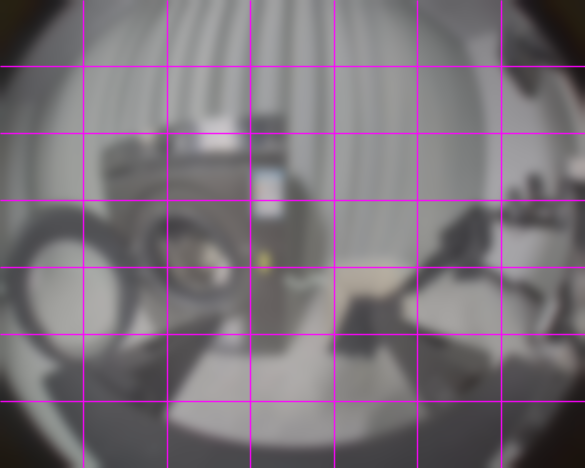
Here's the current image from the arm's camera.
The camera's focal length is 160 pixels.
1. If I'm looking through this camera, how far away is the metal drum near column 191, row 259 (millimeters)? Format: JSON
{"estimate_mm": 653}
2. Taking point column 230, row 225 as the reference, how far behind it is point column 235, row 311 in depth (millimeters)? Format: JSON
{"estimate_mm": 86}
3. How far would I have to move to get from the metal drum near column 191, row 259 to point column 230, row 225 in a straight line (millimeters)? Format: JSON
{"estimate_mm": 436}
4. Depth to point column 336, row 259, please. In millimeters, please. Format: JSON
{"estimate_mm": 1056}
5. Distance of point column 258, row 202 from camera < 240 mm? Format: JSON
{"estimate": false}
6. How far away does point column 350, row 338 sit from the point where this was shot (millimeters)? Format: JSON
{"estimate_mm": 455}
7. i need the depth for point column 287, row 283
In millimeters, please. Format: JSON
{"estimate_mm": 1095}
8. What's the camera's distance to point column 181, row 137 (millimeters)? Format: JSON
{"estimate_mm": 289}
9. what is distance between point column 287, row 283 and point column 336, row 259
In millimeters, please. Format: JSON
{"estimate_mm": 382}
